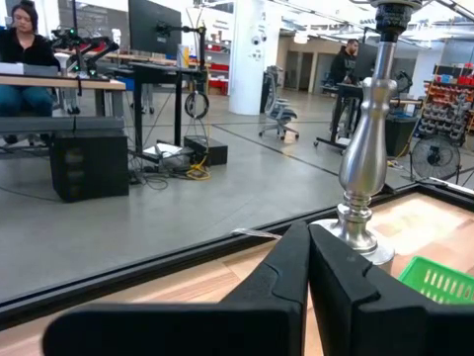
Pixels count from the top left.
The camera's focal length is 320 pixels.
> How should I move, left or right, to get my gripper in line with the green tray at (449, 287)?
Right.
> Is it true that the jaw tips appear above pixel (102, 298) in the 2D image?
Yes.
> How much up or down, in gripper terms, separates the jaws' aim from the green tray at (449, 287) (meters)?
Down by 0.177 m.
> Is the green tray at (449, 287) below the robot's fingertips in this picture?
Yes.
